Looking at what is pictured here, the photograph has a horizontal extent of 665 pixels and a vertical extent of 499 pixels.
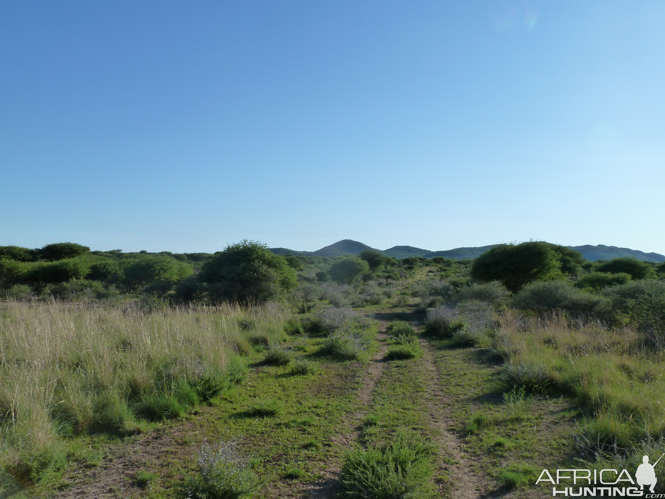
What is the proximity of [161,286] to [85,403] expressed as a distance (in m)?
16.6

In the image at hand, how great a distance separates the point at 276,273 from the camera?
1790cm

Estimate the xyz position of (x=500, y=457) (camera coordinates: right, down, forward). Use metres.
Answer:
(2.04, 2.54, 4.62)

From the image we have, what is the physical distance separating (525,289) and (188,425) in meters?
15.1

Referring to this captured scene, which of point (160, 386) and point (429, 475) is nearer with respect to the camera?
point (429, 475)

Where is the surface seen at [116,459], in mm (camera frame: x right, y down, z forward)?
(-2561, 2488, 4489)

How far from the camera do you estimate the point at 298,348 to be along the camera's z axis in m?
11.2

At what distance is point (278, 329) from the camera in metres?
12.5

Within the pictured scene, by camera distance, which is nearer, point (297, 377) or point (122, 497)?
point (122, 497)

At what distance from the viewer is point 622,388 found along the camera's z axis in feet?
19.3

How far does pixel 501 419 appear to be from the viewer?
5.74 meters

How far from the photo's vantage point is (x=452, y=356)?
33.9 feet

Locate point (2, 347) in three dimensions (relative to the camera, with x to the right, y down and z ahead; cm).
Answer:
(-567, 169, 652)

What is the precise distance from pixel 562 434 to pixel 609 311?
1054 centimetres

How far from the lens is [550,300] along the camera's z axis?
14697mm

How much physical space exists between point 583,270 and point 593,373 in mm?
42914

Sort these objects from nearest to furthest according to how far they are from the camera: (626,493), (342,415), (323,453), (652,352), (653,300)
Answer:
(626,493) < (323,453) < (342,415) < (652,352) < (653,300)

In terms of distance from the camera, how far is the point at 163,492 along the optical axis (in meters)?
3.85

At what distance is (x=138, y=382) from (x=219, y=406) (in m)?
1.36

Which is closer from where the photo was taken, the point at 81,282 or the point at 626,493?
the point at 626,493

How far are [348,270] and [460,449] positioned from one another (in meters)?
35.4

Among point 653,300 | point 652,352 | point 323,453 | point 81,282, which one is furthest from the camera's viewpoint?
point 81,282

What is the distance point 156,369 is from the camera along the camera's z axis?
6825 millimetres
